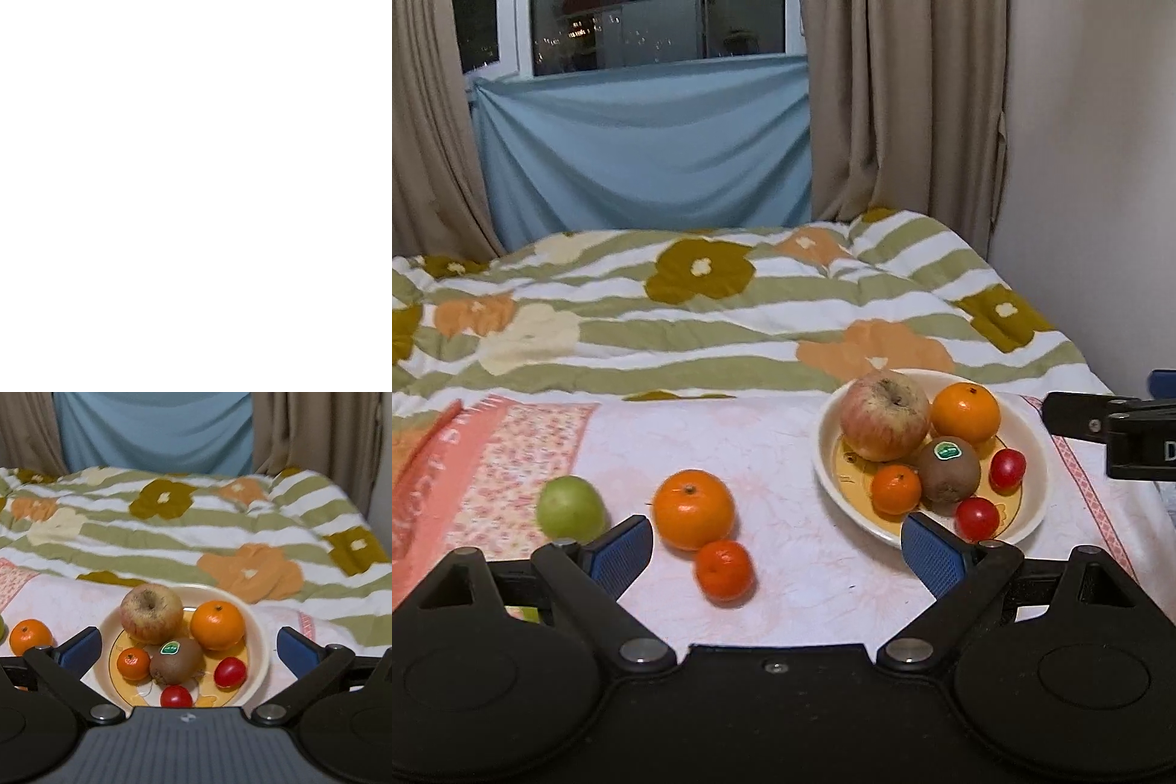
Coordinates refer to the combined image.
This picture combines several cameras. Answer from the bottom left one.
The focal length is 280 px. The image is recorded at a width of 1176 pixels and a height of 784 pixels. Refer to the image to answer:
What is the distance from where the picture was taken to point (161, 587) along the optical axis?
0.324 metres

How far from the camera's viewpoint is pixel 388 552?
3.393 feet

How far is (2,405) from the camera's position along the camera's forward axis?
112.5 cm

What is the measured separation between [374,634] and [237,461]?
1201 mm

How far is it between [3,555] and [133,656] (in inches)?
34.43

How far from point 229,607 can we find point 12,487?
1390mm

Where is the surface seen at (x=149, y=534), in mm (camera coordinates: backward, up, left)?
(-866, 167, 146)

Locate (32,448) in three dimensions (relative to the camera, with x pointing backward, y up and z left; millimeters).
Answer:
(-1340, 822, 981)

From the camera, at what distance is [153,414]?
129.9cm

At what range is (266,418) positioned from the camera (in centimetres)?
104.4

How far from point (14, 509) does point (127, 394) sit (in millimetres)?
864

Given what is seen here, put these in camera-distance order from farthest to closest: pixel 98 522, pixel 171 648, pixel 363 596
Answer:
pixel 98 522
pixel 363 596
pixel 171 648

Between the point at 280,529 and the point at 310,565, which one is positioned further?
the point at 280,529

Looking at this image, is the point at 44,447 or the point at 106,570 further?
the point at 44,447

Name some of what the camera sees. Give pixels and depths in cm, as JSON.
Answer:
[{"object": "cream plate", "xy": [259, 652], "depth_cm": 29.9}]

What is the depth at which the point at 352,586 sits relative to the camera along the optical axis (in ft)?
2.131

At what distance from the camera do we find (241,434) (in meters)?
1.305

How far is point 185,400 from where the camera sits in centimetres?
122.9
